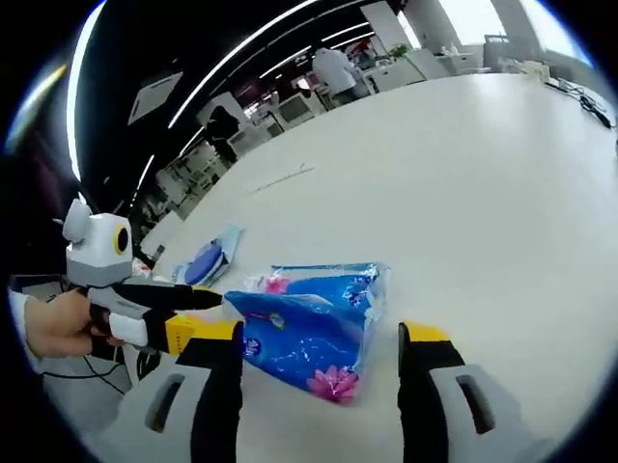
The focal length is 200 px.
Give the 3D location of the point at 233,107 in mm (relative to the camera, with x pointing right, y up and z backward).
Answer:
(-2312, 3457, -4377)

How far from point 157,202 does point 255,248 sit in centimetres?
590.8

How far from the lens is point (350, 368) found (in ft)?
0.35

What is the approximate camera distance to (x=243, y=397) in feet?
0.42

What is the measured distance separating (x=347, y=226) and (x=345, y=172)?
0.419 ft

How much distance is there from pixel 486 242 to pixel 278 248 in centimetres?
22.9

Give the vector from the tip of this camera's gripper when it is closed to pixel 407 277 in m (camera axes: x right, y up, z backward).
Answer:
(0.057, 0.023, -0.017)

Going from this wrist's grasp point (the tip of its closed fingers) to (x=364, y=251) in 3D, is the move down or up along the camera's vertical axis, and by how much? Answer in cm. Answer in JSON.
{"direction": "up", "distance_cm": 4.0}

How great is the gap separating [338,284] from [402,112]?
0.45 m

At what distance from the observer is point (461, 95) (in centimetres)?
33.3

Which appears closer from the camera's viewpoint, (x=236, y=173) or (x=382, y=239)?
(x=382, y=239)

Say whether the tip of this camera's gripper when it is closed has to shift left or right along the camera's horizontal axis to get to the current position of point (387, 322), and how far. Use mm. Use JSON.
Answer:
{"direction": "right", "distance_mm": 37}

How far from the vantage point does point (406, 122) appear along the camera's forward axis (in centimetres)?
34.5

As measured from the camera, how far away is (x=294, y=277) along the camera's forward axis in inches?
8.10

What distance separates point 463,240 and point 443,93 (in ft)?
1.79

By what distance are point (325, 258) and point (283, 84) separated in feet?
9.48

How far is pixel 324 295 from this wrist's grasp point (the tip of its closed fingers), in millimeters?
32

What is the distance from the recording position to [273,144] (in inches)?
33.03

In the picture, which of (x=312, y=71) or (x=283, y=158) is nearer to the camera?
(x=283, y=158)

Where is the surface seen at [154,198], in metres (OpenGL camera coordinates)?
(-4.504, 1.008, -4.166)

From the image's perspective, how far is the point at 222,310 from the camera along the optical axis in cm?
22.4

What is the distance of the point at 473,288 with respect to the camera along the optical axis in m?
0.11

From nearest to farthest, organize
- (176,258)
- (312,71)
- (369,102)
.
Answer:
1. (176,258)
2. (369,102)
3. (312,71)

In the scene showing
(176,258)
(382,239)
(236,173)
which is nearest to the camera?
(382,239)

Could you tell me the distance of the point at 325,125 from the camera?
2.020 ft

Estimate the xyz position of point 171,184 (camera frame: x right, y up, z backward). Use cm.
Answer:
(-412.9, 141.3, -450.2)

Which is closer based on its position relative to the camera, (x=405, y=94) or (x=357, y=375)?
(x=357, y=375)
